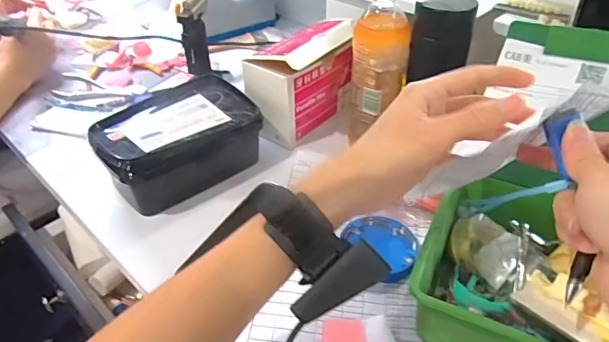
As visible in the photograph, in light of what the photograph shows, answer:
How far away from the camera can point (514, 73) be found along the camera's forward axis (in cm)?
32.0

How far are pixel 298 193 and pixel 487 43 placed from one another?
367mm

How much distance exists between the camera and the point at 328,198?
0.965 ft

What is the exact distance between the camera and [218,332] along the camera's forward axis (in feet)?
0.928

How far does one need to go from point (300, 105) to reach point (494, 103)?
0.334 meters

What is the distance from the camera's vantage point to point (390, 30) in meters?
0.495

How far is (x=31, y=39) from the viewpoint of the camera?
72.9cm

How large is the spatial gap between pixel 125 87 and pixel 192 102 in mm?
239

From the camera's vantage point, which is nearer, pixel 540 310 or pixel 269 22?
pixel 540 310

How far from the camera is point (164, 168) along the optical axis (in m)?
0.487

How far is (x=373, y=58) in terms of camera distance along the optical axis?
1.663ft

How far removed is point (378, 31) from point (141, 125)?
0.293m

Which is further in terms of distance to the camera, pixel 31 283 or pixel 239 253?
pixel 31 283

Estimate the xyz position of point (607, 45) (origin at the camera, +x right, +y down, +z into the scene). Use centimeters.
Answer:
(26.4, -10.9, 39.1)

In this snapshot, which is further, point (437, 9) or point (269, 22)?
point (269, 22)

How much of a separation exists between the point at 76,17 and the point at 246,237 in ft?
2.992

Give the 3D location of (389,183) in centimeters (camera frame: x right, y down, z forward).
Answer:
(5.5, 0.8, 29.3)

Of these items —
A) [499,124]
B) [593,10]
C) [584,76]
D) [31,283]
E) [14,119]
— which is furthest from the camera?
[31,283]

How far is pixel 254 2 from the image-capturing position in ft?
2.991

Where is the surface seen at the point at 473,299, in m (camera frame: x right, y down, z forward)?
(0.142, 0.108, 0.377)

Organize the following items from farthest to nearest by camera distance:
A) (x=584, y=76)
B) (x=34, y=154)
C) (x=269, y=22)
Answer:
(x=269, y=22) > (x=34, y=154) > (x=584, y=76)

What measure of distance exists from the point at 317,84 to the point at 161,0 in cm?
53.4

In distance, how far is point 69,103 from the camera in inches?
27.45
